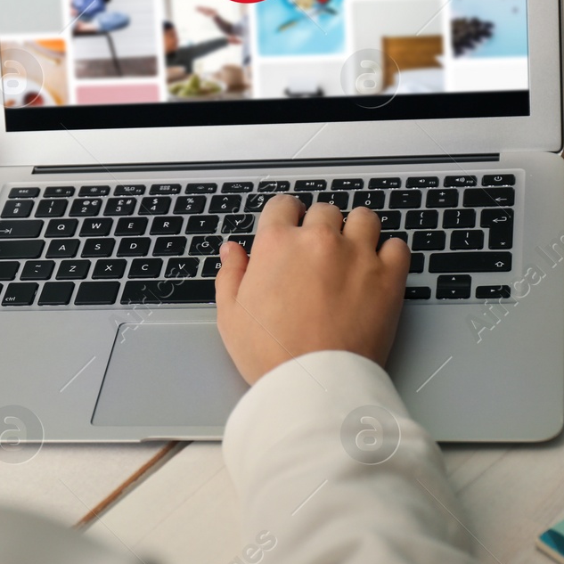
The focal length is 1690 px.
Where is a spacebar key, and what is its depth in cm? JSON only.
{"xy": [170, 290], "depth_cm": 83.6}
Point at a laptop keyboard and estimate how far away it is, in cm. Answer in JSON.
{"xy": [220, 211], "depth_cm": 88.0}
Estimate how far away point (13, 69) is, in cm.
92.8
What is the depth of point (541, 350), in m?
0.772
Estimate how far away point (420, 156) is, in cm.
89.8
